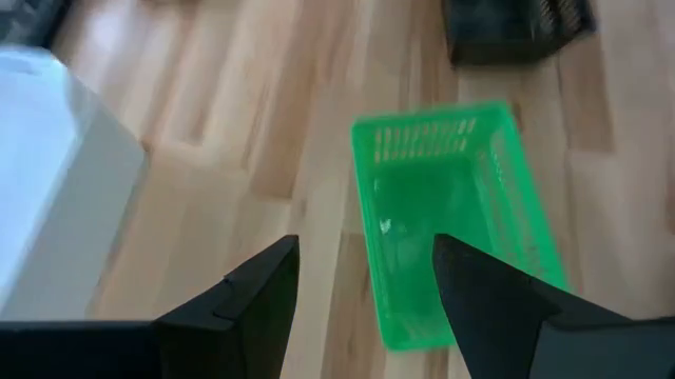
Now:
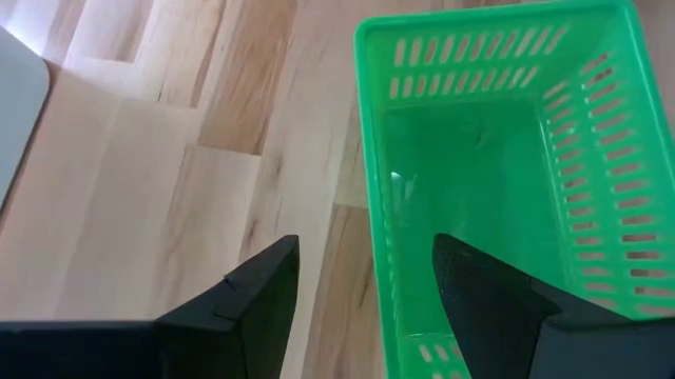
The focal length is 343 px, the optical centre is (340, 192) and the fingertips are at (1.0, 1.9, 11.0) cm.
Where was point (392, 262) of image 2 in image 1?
[381, 268]
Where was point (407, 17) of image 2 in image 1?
[380, 118]
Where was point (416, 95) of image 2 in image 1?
[392, 159]
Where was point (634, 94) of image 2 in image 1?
[515, 157]
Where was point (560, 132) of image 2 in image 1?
[485, 177]
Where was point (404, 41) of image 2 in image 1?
[380, 131]
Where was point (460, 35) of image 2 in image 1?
[413, 125]
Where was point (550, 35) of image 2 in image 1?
[466, 123]
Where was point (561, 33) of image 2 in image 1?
[472, 122]
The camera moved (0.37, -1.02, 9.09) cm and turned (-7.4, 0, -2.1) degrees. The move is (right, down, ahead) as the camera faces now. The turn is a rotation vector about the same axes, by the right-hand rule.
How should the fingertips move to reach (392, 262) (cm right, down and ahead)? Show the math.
In image 1: (381, 268)
Lens distortion: small
Corrected for the turn = (381, 268) rotated by (7.4, 0, 2.1) degrees = (378, 224)
Disparity in y = 224 - 262 = -38 px
Pixels from centre = 224 - 192 = 32 px
Depth = (focal length * move down - pixels from centre * move ahead) / disparity = (343 * (-1.02) - 32 * 9.09) / (-38) = (-349.86 - 290.88) / (-38) = -640.74 / (-38) = 16.9 cm
Right of the camera = (x - centre x) * depth / focal length = (392 - 340) * 16.9 / 343 = 2.6 cm
Down from the camera = (y - centre y) * depth / focal length = (262 - 192) * 16.9 / 343 = 3.4 cm
Offset = (right, down, depth) - fingertips = (2.6, 3.4, 16.9) - (1.0, 1.9, 11.0) = (1.6, 1.5, 5.9) cm
Between the fingers? no
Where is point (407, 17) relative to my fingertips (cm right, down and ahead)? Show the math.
In image 1: (380, 118)
Lens distortion: small
Corrected for the turn = (380, 118) rotated by (7.4, 0, 2.1) degrees = (385, 72)
Disparity in y = 72 - 17 = 55 px
Pixels from centre = 72 - 192 = -120 px
Depth = (focal length * move down - pixels from centre * move ahead) / disparity = (343 * (-1.02) - (-120) * 9.09) / 55 = (-349.86 - (-1090.8)) / 55 = 740.94 / 55 = 13.5 cm
Right of the camera = (x - centre x) * depth / focal length = (407 - 340) * 13.5 / 343 = 2.6 cm
Down from the camera = (y - centre y) * depth / focal length = (17 - 192) * 13.5 / 343 = -6.9 cm
Offset = (right, down, depth) - fingertips = (2.6, -6.9, 13.5) - (1.0, 1.9, 11.0) = (1.6, -8.8, 2.5) cm
Between the fingers? no
